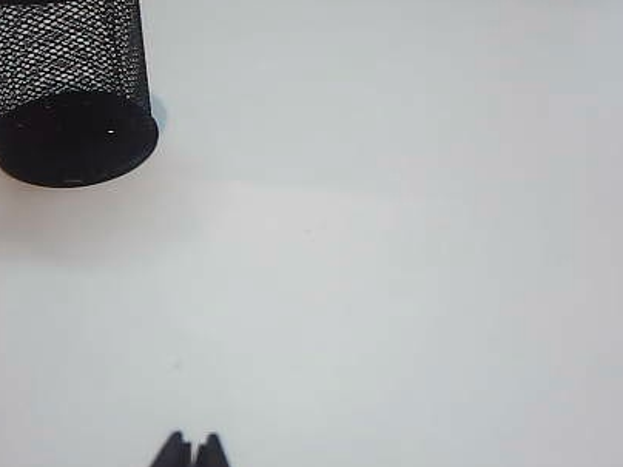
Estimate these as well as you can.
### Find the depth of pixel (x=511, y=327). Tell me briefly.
Maybe 283 mm.

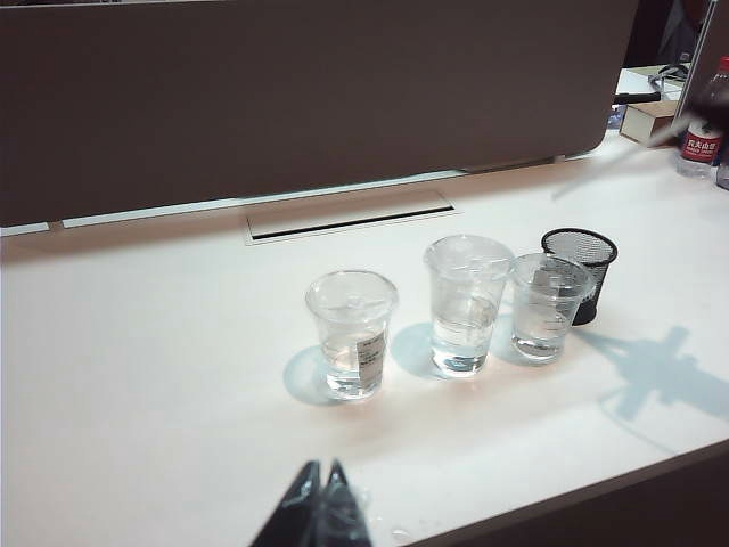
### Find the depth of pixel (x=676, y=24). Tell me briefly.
Maybe 2342 mm.

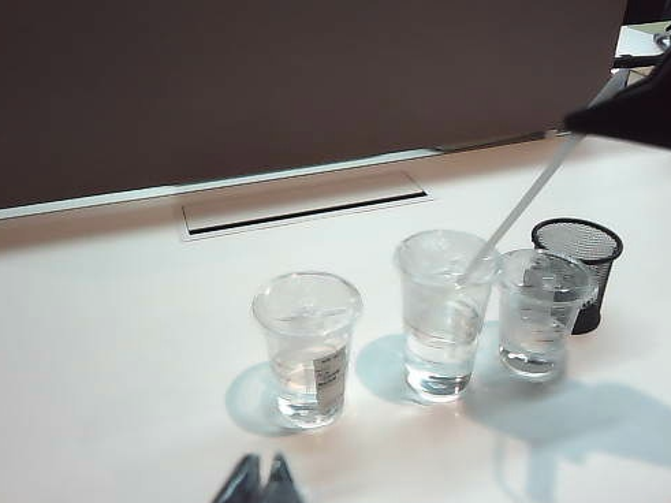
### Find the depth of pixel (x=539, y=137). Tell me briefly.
Maybe 1187 mm.

